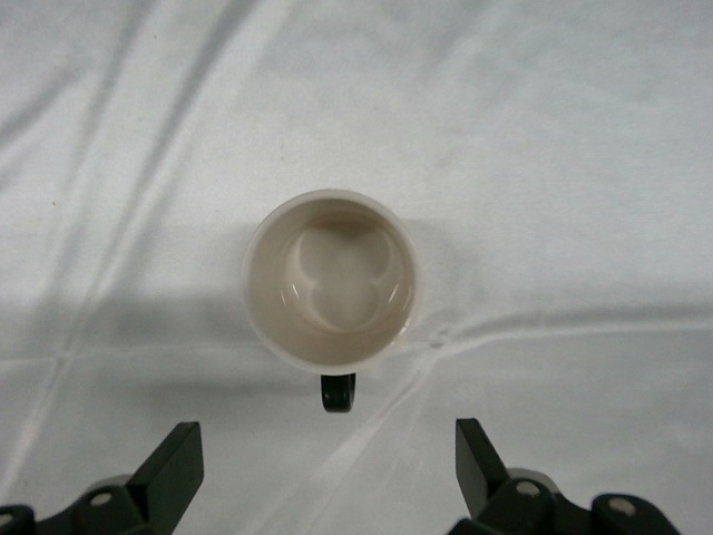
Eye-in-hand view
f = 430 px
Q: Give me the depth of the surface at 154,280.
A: The surface at 154,280 sits 306mm from the camera.
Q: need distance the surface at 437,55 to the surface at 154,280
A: Measured point to point, the surface at 437,55 and the surface at 154,280 are 252mm apart.
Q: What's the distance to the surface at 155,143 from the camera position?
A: Measured from the camera, the surface at 155,143 is 302mm away.
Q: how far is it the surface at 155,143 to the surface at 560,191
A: The Euclidean distance from the surface at 155,143 to the surface at 560,191 measures 282mm.
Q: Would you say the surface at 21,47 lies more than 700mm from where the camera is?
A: No.
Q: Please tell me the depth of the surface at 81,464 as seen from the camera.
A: From where the picture was taken, the surface at 81,464 is about 312mm away.
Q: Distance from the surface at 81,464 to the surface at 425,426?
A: The vector from the surface at 425,426 to the surface at 81,464 has a length of 251mm.
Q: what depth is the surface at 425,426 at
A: Along the camera's viewing axis, the surface at 425,426 is 301mm out.
